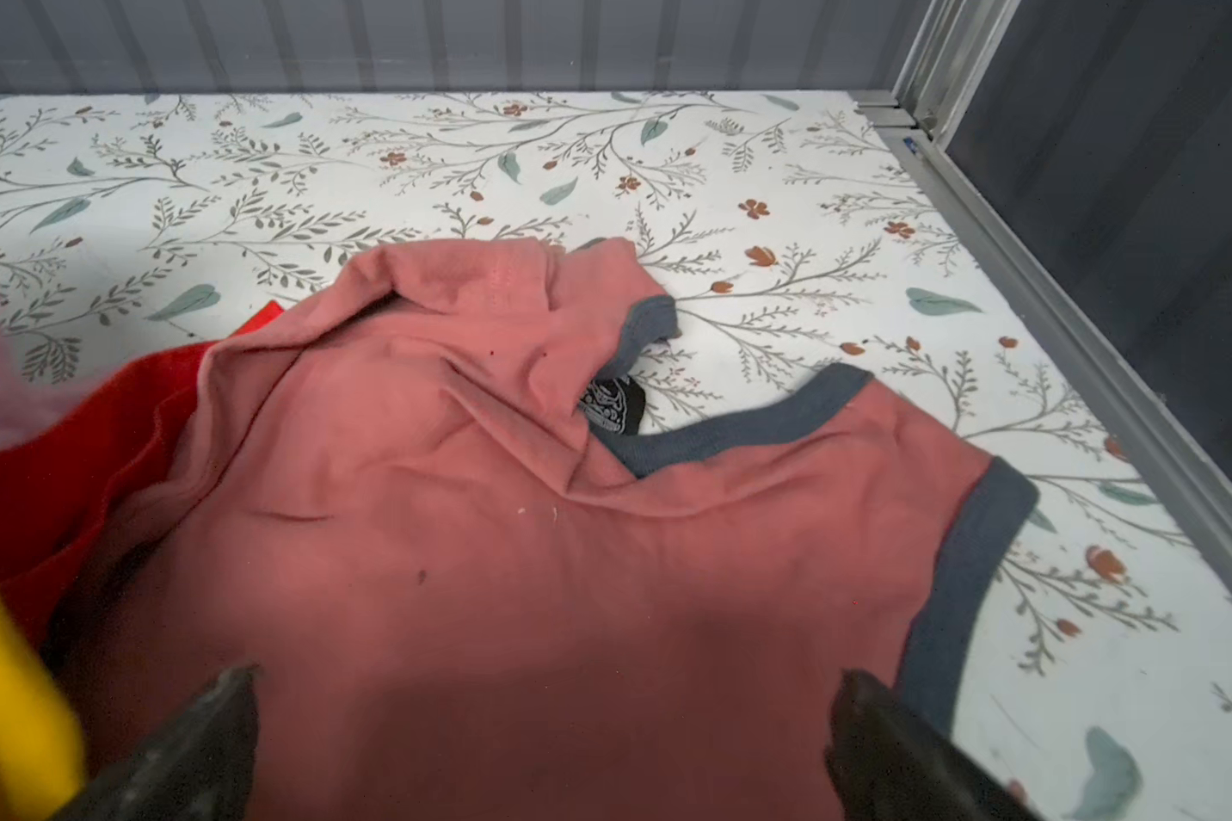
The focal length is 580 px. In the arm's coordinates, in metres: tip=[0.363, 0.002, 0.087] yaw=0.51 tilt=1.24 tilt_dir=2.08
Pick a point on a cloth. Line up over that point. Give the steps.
Cloth: pixel (550, 632)
Going straight down, the gripper lands at: (538, 771)
Gap right in the image ≈ 0.003 m
Gap up in the image ≈ 0.028 m
Image right, in the arm's axes = (cos(yaw), sin(yaw)) = (cos(0.51), sin(0.51)) = (0.873, 0.488)
Image up, in the arm's axes = (-sin(yaw), cos(yaw)) = (-0.488, 0.873)
Move = gap right × image right + gap up × image up = 0.003 × (0.873, 0.488) + 0.028 × (-0.488, 0.873) = (-0.011, 0.026) m
Goal = tip + move = (0.363, 0.002) + (-0.011, 0.026) = (0.352, 0.028) m
Length of the move = √((-0.011)² + 0.026²) = 0.028 m
Already lined up (within 0.02 m)? 0.028 ≥ 0.02, so no
